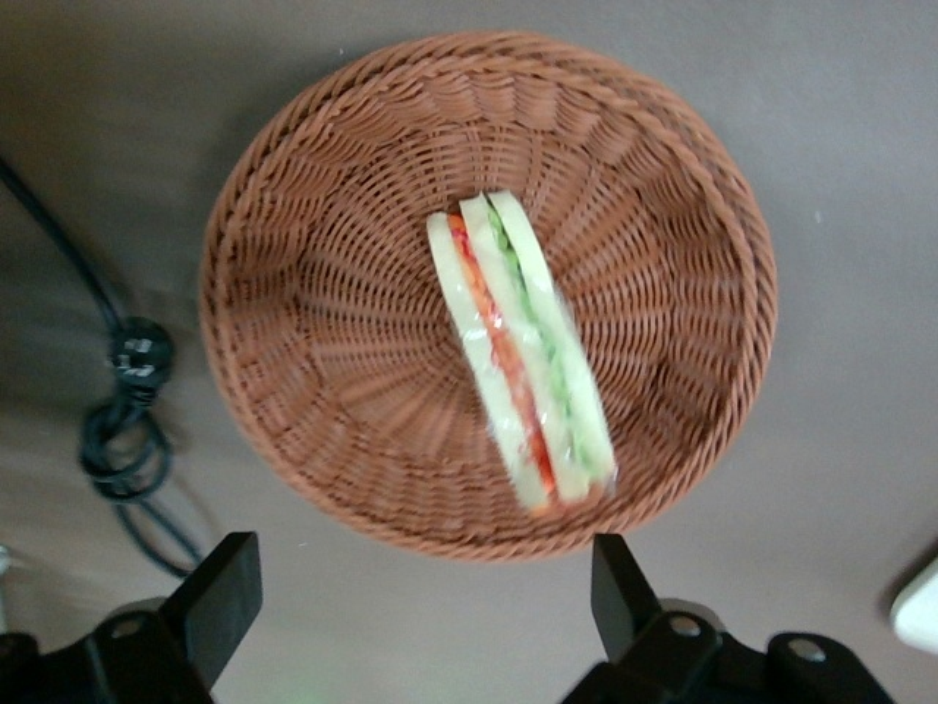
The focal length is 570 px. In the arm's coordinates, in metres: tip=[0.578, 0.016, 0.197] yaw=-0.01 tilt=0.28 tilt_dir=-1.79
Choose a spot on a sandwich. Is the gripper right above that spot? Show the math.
Sandwich: pixel (525, 355)
Spot straight below the gripper: (469, 306)
Error right in the picture ≈ 0.030 m
Error up in the picture ≈ 0.009 m, ignoring height (the point only appears below the landing spot because of the viewpoint)
Picture right, in the arm's axes = (cos(yaw), sin(yaw)) = (cos(-0.01), sin(-0.01)) = (1.000, -0.010)
Picture up, in the arm's axes = (-sin(yaw), cos(yaw)) = (0.010, 1.000)
Move = error right × picture right + error up × picture up = 0.030 × (1.000, -0.010) + 0.009 × (0.010, 1.000) = (0.030, 0.009) m
Target = tip + move = (0.578, 0.016) + (0.030, 0.009) = (0.608, 0.025) m
Length of the move = √(0.030² + 0.009²) = 0.031 m
Lined up (within 0.02 m)? 0.031 ≥ 0.02, so no
